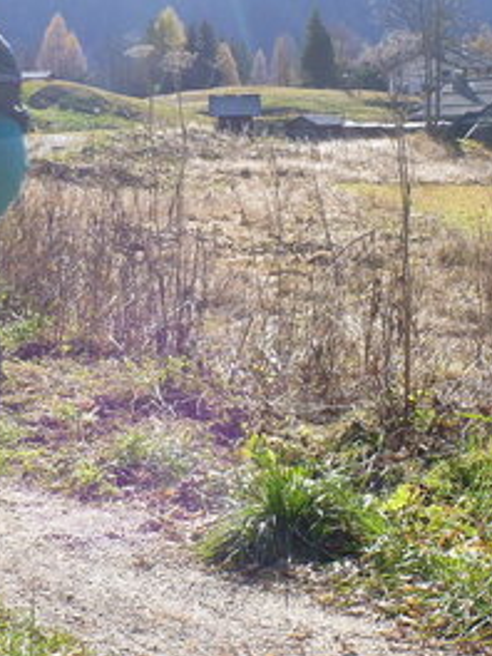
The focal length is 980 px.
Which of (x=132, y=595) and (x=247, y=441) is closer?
(x=132, y=595)

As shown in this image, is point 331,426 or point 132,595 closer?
point 132,595

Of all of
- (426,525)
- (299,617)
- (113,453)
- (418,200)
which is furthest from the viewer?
(418,200)

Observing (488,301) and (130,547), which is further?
(488,301)

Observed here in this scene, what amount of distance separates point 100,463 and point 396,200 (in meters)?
20.7

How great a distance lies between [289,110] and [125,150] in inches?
1600

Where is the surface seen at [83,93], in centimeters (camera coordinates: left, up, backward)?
(1101, 1589, -6466)

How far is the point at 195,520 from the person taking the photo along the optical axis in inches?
214

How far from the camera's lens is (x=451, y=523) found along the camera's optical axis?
5126 mm

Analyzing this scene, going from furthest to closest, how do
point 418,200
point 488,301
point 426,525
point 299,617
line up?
point 418,200 → point 488,301 → point 426,525 → point 299,617

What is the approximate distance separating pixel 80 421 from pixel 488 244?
7.71 metres

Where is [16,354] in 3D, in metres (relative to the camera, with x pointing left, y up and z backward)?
(2.07, -0.23, -8.78)

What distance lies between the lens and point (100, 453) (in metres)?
6.44

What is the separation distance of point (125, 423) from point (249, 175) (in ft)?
74.9

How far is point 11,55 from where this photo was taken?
4729 mm

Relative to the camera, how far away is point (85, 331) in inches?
366

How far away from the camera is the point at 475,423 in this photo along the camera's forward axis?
20.8 ft

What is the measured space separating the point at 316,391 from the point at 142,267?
11.7 feet

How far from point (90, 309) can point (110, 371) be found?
4.26 ft

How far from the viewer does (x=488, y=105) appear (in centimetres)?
5947

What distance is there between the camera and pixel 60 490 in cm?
582

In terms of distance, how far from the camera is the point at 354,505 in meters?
5.12

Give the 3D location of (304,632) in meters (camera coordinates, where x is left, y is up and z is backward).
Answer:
(-0.23, -1.22, -4.15)
